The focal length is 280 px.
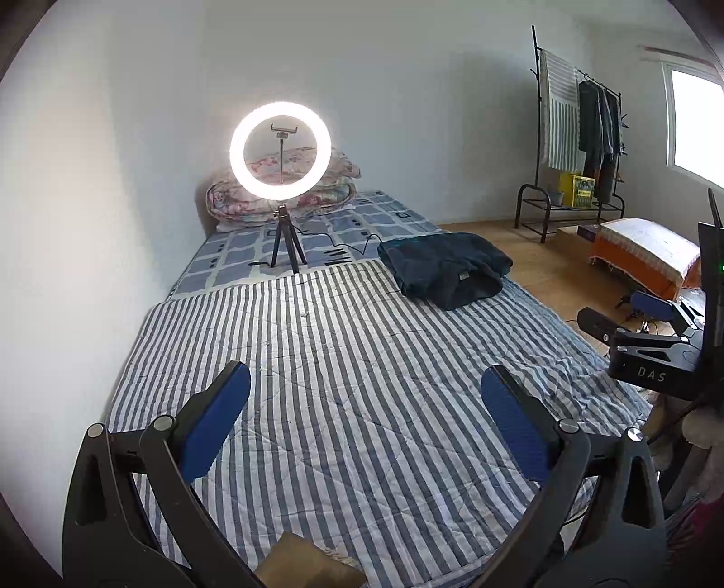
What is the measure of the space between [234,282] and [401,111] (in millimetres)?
1591

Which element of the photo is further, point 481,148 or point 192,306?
point 481,148

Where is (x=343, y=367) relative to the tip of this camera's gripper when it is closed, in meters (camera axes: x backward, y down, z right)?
(-0.344, 0.108, -0.032)

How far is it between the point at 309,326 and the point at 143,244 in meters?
0.601

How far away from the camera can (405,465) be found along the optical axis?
305 millimetres

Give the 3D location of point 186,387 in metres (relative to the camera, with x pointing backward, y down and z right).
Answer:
(-0.420, 0.187, -0.325)

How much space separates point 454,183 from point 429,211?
1.016 ft

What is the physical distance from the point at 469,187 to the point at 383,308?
1.819 meters

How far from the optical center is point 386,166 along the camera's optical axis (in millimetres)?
1803

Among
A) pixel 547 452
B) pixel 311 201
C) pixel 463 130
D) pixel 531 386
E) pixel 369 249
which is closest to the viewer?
pixel 547 452

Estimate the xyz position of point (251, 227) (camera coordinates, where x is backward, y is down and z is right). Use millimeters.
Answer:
(-1314, -297, -559)

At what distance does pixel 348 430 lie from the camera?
362 millimetres

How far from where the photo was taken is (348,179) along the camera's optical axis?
137.4cm

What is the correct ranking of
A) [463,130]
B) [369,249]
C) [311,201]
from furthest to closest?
[463,130] > [311,201] > [369,249]

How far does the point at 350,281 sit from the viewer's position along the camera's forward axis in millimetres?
750

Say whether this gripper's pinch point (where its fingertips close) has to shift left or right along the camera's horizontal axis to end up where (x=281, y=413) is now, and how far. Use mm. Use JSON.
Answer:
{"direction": "left", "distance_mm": 124}

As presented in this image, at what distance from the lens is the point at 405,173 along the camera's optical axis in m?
1.857

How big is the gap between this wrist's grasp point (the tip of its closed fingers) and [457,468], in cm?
28.3

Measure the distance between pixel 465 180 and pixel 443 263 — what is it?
1650mm

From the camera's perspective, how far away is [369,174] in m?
1.804

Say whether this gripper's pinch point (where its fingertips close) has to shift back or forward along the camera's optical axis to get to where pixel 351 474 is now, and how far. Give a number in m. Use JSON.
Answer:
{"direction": "forward", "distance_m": 0.167}

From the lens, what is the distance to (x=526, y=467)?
66 mm

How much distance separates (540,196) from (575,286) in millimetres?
1109

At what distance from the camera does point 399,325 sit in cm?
57.2

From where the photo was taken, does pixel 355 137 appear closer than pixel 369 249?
No

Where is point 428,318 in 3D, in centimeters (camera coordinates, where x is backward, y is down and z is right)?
(-58.7, 6.8, 14.2)

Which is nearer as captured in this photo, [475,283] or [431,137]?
[475,283]
